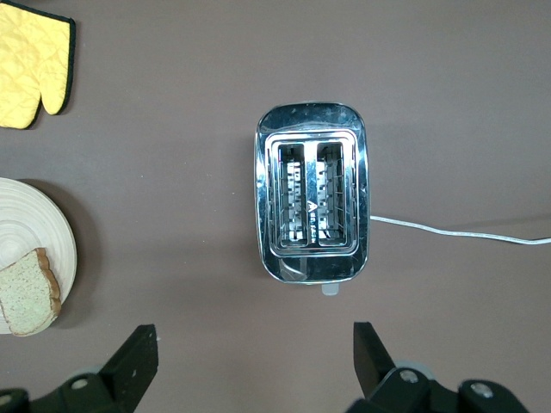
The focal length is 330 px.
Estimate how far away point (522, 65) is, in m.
0.597
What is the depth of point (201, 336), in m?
0.660
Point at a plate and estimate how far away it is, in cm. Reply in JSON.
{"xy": [33, 223], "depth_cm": 64.2}
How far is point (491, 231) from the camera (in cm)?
61.7
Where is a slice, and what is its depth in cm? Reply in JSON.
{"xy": [29, 288], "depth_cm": 63.0}
